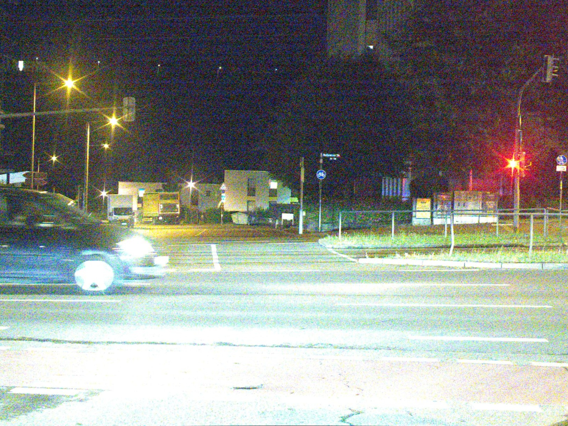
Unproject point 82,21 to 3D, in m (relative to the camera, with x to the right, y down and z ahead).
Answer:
(-4.58, -4.33, 27.70)

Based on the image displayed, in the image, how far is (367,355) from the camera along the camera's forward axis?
12.2 meters

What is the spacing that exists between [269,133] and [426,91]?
77.9 feet

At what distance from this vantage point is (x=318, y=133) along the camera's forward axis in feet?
193

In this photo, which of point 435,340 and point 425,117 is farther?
point 425,117

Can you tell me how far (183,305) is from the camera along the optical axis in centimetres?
1676

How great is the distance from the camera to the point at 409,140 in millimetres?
53742

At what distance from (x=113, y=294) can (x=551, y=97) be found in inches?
1588

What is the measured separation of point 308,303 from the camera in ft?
56.8

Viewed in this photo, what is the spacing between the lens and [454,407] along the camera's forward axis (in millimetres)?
9134

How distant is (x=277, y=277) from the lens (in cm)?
2209

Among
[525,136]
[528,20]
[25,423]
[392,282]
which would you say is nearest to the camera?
[25,423]

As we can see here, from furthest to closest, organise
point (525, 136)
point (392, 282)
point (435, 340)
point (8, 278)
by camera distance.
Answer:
point (525, 136)
point (392, 282)
point (8, 278)
point (435, 340)

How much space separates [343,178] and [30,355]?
48813mm

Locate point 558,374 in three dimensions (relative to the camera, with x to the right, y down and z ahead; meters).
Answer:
(2.49, 1.46, 11.05)

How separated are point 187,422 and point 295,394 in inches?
57.7

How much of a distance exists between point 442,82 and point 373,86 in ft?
26.2

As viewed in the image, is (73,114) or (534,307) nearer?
(534,307)

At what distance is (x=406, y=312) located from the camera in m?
16.2

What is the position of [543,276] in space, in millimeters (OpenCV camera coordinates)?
(4650, 1131, 21799)

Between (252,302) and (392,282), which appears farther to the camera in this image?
(392,282)

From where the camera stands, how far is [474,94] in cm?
5212

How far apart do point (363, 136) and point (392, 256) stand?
2930 centimetres
